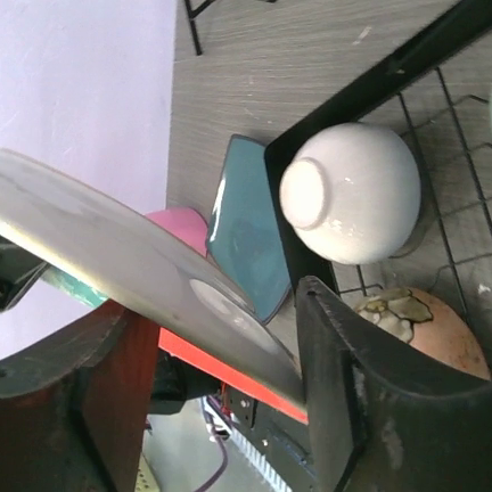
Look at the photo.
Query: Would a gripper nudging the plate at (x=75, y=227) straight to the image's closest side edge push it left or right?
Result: left
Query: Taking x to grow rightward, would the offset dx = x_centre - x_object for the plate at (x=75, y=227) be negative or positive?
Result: positive
